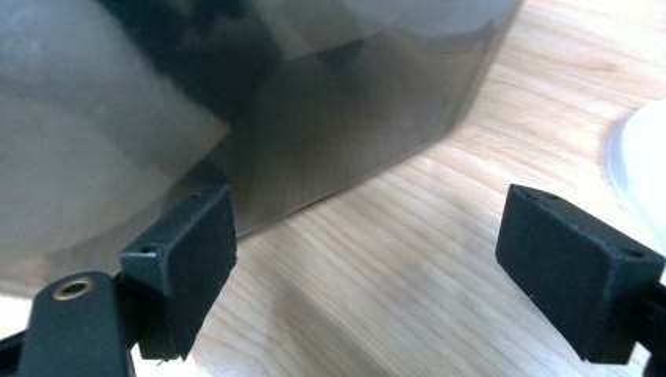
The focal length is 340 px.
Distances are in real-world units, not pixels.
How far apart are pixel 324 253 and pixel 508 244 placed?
6.5 centimetres

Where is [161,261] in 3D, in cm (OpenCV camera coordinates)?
(-3.1, 1.3, 6.1)

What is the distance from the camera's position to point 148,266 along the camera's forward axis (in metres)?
0.06

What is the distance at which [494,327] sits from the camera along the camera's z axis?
0.11 m

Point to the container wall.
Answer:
[330, 101]

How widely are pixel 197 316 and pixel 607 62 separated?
8.76 inches

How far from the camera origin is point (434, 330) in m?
0.11

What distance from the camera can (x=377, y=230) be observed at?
0.440 ft

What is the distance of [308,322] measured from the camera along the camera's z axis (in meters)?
0.12

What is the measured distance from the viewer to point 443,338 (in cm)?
11.1

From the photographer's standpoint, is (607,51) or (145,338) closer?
(145,338)

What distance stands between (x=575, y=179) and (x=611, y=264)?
95 mm

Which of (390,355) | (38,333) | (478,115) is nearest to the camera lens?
(38,333)

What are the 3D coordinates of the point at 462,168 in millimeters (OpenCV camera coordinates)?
(56, -8, 147)

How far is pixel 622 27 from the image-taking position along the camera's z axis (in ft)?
0.63

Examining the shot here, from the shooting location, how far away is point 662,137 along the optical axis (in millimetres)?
148

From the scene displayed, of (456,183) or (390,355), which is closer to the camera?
(390,355)

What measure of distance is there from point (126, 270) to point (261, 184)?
4.5cm
